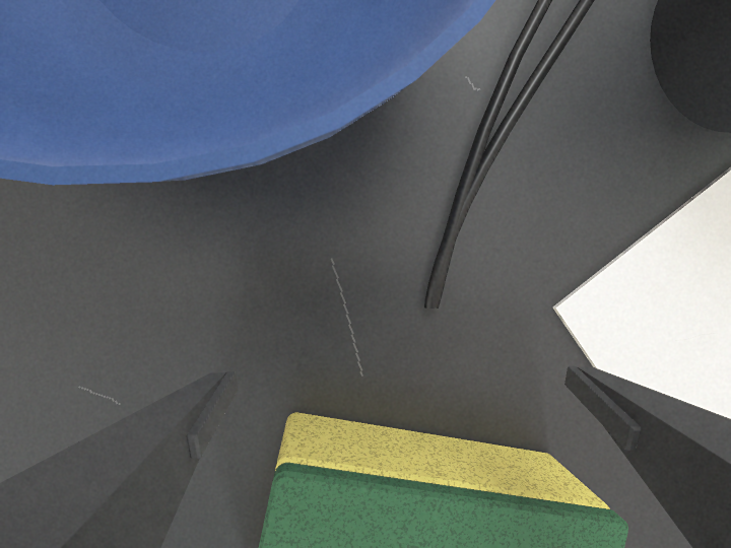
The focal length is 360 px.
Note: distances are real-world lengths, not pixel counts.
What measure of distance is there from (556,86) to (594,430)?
0.14 meters

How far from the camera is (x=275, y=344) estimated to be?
132mm

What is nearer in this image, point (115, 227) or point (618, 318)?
point (115, 227)

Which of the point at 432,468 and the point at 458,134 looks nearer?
the point at 432,468

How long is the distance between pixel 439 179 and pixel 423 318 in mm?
52

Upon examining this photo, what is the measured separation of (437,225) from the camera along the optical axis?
13.6 centimetres

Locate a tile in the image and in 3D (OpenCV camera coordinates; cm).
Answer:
[665, 305], at (12.0, 1.3, 14.6)

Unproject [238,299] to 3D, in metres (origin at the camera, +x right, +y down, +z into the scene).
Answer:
(-0.045, 0.009, 0.130)

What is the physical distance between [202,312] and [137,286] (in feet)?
0.08

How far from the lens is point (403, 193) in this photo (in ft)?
0.44

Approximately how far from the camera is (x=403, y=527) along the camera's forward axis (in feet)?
0.33

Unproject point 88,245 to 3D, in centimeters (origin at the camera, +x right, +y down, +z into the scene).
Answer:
(-9.4, -1.0, 12.3)

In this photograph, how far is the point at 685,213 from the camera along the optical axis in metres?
0.14

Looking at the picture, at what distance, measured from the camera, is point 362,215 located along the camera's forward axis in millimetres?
133

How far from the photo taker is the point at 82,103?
10.2cm

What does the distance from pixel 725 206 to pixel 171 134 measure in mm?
204

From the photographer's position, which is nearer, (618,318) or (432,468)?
(432,468)

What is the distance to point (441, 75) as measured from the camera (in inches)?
5.26
